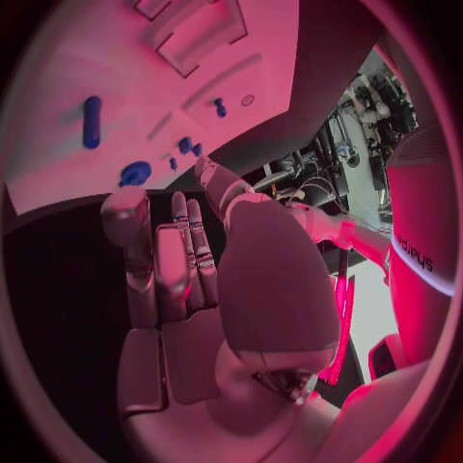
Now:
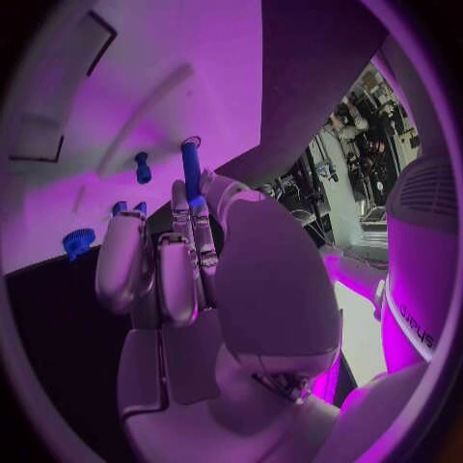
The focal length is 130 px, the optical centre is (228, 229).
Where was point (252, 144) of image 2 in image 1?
[283, 109]
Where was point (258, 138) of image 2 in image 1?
[287, 105]
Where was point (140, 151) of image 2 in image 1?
[219, 97]
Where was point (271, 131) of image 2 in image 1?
[297, 101]
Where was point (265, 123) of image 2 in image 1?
[293, 94]
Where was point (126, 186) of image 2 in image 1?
[197, 124]
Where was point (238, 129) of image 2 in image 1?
[275, 96]
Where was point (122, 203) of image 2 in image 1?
[188, 139]
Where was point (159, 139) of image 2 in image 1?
[232, 92]
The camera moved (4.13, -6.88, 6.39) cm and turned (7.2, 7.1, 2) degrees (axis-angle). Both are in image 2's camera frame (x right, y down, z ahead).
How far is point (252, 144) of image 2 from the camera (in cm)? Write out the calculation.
Match in image 1: (283, 109)
Lens distortion: too large to triangulate
Depth by eye: about 19.4 cm
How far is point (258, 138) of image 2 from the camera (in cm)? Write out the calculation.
Match in image 1: (287, 105)
Lens distortion: too large to triangulate
Depth by eye: about 18.4 cm
